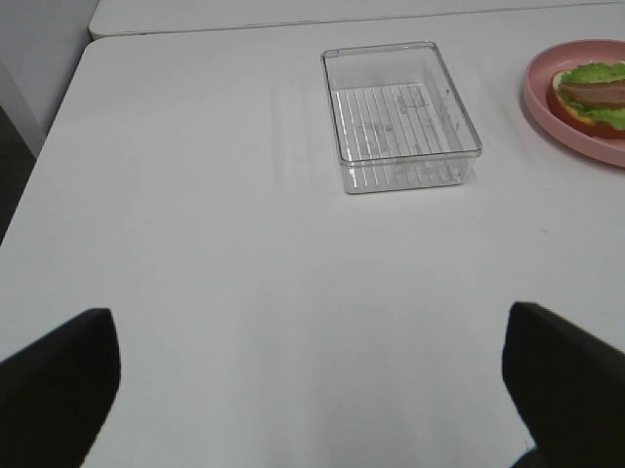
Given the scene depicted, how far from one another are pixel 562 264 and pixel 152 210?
1.246 ft

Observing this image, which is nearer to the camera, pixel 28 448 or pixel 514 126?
pixel 28 448

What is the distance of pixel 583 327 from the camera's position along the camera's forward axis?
1.258ft

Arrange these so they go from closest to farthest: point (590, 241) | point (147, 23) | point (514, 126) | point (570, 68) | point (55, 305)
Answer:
point (55, 305) < point (590, 241) < point (514, 126) < point (570, 68) < point (147, 23)

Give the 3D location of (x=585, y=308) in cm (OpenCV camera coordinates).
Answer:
(22.2, 7.8, 39.4)

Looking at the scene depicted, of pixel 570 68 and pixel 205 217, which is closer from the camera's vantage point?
pixel 205 217

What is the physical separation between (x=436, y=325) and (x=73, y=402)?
32.8 centimetres

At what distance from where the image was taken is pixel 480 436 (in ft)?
1.094

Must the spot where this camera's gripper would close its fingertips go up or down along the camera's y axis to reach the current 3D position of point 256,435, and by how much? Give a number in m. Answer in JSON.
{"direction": "down", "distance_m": 0.123}

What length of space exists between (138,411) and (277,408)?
0.331ft

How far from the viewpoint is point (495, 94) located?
577 millimetres

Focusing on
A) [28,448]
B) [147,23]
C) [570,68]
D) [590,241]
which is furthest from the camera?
[147,23]

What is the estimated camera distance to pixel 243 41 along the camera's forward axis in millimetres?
666

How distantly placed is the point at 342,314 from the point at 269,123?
25.6 centimetres

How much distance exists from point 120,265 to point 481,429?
32.1 centimetres

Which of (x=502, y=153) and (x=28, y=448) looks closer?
(x=28, y=448)

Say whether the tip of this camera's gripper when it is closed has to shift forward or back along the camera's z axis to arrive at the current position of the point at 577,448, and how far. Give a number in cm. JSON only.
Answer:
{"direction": "back", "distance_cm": 2.7}

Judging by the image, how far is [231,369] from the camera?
1.210 ft

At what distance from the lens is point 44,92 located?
1.891 ft

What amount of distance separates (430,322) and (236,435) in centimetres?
17.0

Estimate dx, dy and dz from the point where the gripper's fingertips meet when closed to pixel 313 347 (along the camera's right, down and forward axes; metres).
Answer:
(0.003, 0.074, 0.257)

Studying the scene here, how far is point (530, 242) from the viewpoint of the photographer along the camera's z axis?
438 mm

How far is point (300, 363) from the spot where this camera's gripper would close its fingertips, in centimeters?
26.3

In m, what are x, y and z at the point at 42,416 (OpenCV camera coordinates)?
(-0.049, 0.037, 0.089)

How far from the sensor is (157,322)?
396 mm

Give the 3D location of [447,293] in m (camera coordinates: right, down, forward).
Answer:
(0.115, 0.068, 0.406)

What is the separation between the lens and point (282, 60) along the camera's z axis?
2.083 feet
